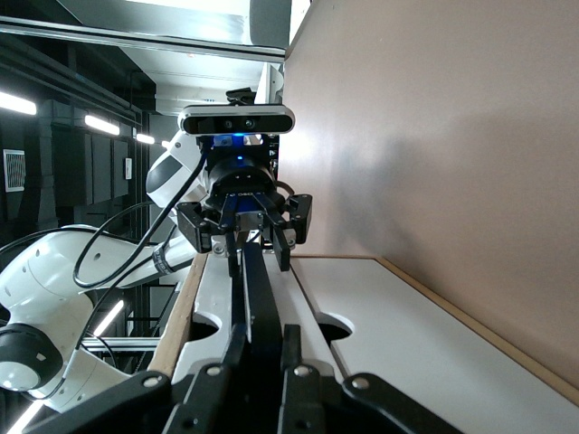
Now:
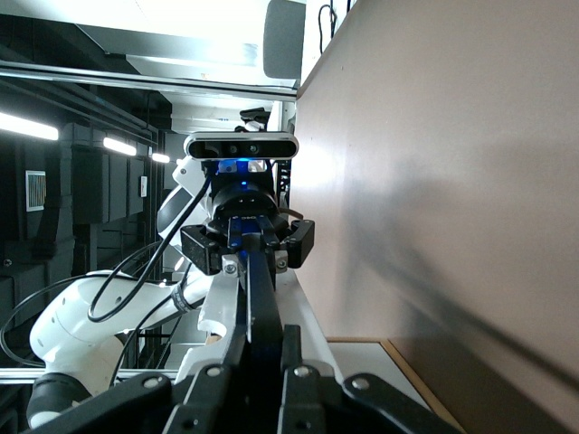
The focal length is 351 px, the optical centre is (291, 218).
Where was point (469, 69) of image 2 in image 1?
out of view
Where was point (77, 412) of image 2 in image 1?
on the gripper
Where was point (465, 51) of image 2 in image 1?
out of view
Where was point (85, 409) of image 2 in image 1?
on the gripper
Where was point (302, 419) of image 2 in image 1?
on the gripper
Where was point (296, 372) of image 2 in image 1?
on the gripper
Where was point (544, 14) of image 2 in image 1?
out of view
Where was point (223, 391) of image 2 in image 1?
on the gripper
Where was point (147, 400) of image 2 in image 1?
on the gripper
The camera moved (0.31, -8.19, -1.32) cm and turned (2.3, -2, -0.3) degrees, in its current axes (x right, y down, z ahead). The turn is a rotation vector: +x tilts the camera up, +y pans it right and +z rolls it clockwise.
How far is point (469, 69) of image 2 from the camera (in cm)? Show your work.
Match in image 1: out of view, so can't triangulate
Estimated depth ≈ 28.2 cm
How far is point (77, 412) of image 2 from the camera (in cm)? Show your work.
Match in image 1: it moves with the camera, so can't triangulate
Estimated depth ≈ 9.7 cm
